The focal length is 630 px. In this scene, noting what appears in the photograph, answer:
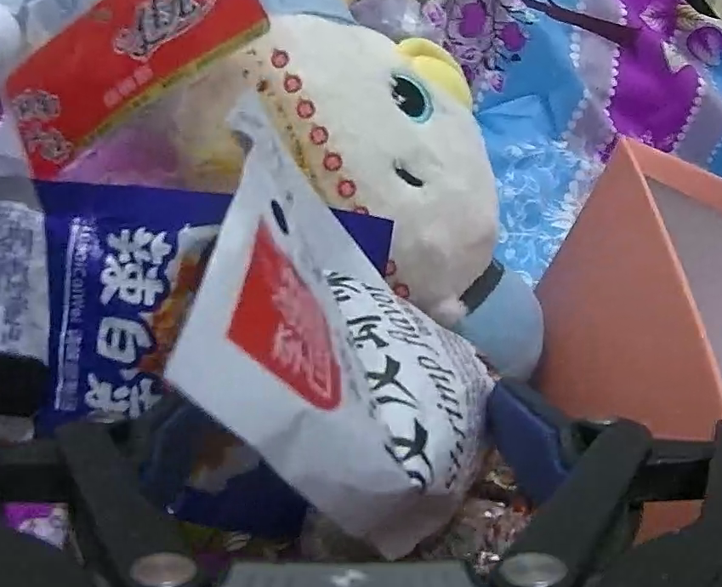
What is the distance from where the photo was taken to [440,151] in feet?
0.69

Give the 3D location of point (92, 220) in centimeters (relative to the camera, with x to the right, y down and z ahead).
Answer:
(-8.3, -2.1, 18.2)

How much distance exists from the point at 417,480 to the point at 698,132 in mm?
490

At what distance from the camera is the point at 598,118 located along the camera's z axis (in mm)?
461

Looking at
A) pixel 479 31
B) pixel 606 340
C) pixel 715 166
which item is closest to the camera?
pixel 606 340

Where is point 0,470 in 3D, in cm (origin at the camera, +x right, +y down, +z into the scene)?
(-5.0, 2.6, 7.6)

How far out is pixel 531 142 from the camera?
449 mm

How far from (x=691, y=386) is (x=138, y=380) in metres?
0.16

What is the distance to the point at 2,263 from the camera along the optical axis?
17.8cm

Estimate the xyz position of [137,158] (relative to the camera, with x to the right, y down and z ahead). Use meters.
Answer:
(-0.072, -0.042, 0.191)

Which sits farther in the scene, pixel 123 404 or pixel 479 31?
pixel 479 31

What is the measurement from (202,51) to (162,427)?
131 mm

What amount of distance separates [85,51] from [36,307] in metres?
0.09

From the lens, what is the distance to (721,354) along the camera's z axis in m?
0.30

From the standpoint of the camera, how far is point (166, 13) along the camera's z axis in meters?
0.19

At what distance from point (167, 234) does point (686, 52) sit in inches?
20.17

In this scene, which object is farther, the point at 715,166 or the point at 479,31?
the point at 715,166

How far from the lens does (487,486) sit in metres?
0.18

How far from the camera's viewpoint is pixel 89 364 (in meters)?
0.18

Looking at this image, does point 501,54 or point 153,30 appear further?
point 501,54

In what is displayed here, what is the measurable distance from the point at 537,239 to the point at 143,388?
0.790ft

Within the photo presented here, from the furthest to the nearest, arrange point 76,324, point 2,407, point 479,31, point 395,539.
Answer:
point 479,31
point 76,324
point 2,407
point 395,539

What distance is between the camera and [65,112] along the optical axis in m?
0.20
